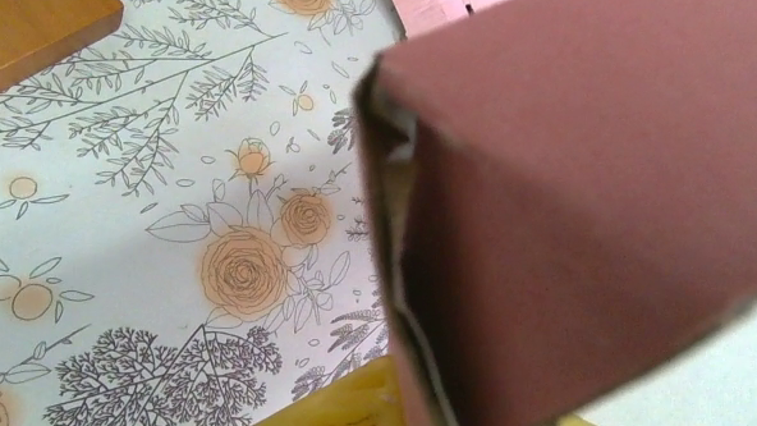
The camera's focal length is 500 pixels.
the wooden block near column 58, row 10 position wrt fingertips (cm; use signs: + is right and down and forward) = [-14.0, -5.6, 13.4]
